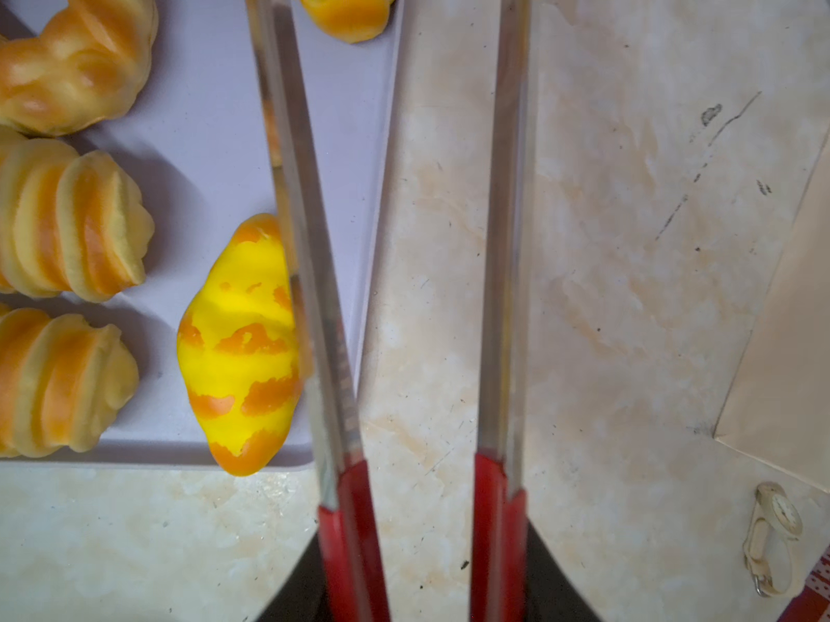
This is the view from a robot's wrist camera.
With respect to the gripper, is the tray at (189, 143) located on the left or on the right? Left
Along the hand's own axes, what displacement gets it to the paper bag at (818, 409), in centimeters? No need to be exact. Right: 26cm / down: 8cm / forward: 11cm
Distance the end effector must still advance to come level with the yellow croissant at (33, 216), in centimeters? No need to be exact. 8cm
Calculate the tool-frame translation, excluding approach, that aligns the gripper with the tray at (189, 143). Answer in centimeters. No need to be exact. Left: 12cm / up: 8cm
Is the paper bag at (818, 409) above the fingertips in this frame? Yes
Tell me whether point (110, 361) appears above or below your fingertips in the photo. Above
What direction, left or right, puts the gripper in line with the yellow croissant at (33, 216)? Left
